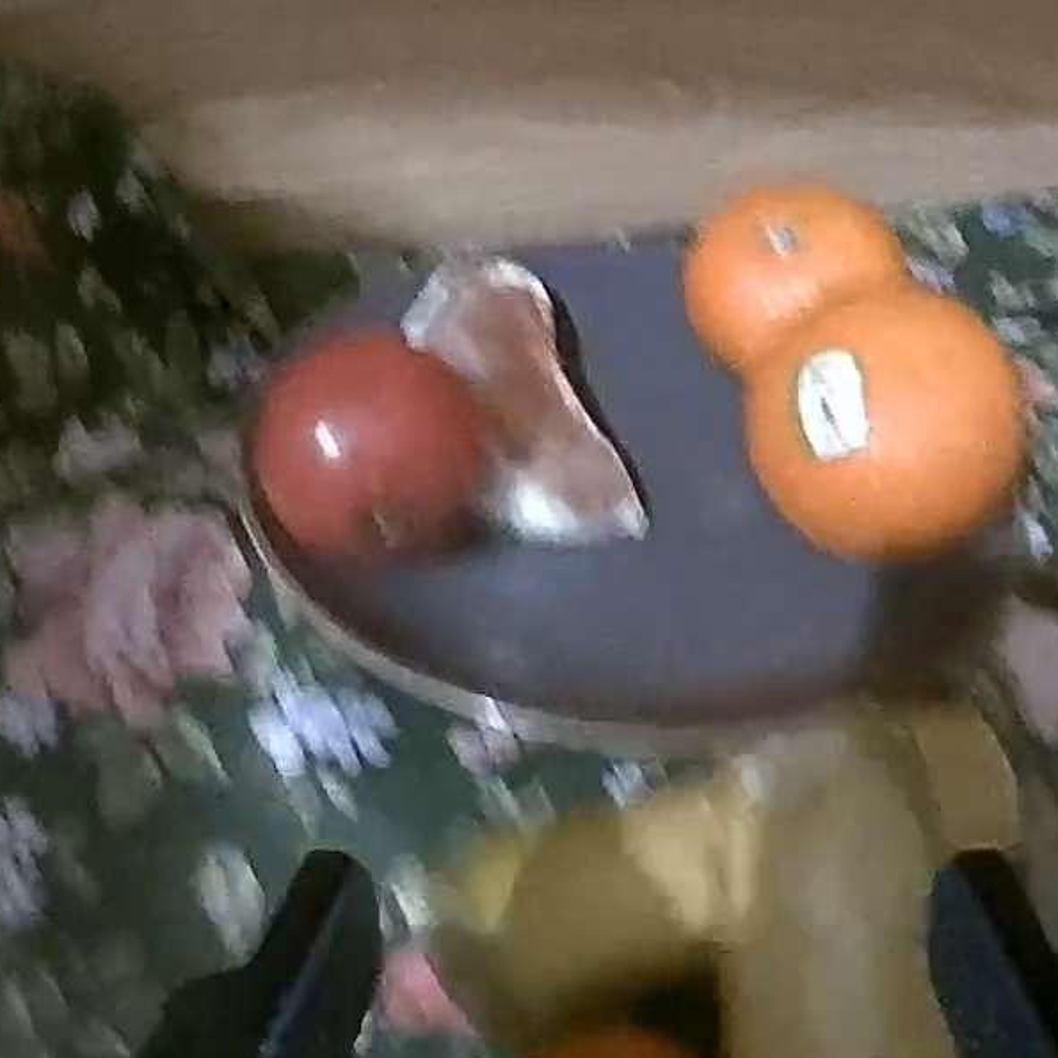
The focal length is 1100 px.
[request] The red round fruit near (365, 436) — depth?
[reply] I'd say 20.6 cm.
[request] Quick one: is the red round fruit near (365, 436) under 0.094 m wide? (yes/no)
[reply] yes
